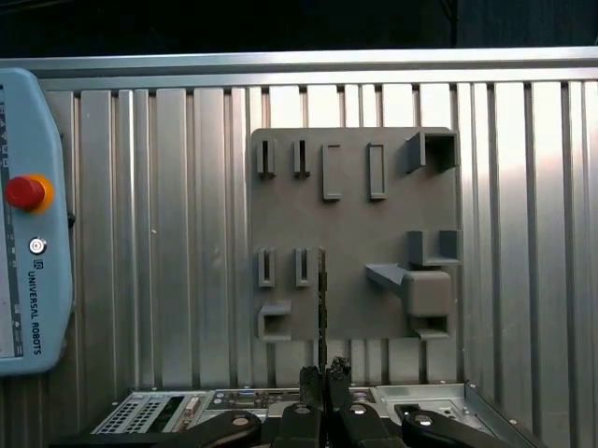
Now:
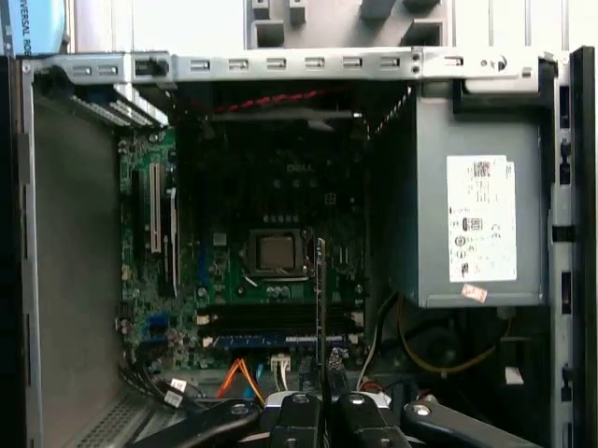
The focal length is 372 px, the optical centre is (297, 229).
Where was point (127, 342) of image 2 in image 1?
out of view
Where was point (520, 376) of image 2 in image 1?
out of view
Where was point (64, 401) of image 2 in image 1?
out of view
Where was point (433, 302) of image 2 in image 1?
out of view
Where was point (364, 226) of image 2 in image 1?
out of view
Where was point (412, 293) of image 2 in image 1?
out of view
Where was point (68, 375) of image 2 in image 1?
out of view
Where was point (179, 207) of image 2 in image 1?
out of view
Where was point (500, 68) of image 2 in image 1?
out of view
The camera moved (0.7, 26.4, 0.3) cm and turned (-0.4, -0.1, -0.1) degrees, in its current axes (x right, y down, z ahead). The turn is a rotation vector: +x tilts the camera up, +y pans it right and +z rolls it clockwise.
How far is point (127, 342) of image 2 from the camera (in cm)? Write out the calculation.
Match in image 1: out of view, so can't triangulate
Depth ≈ 36.5 cm
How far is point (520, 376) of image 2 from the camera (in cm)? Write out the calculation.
Match in image 1: out of view, so can't triangulate
Depth ≈ 23.5 cm
